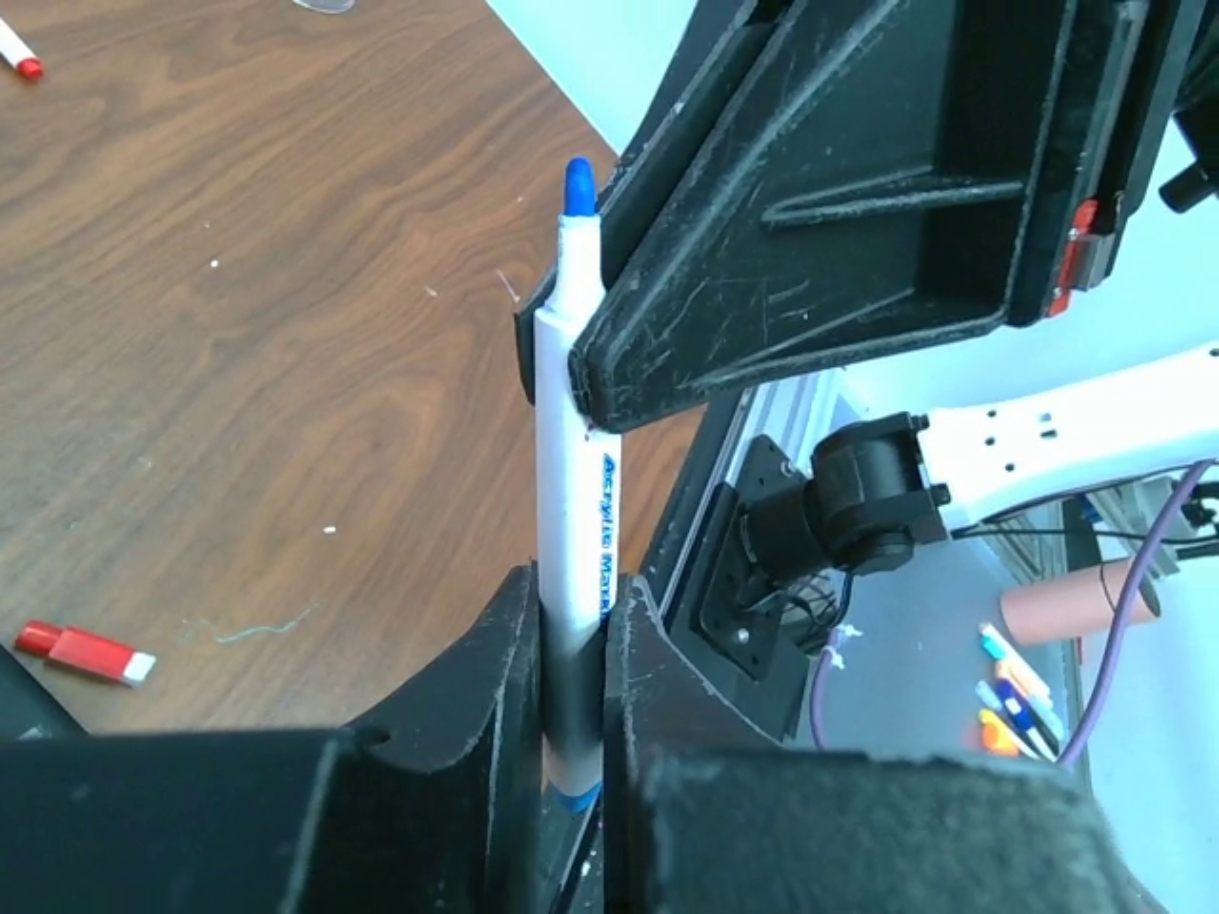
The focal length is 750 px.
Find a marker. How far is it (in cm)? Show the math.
Pixel: (578, 456)
Edge pixels: (538, 484), (619, 484)
Span in the image = 619 - 538 = 81 px
Real span: about 1.2 cm
Distance = focal length * real span / span in the image = 750 * 1.2 / 81 = 11.1 cm
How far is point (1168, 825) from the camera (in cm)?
112.7
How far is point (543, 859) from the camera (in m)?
0.357
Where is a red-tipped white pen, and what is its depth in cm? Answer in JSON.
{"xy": [31, 75], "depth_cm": 32.4}
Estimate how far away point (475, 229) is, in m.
0.484
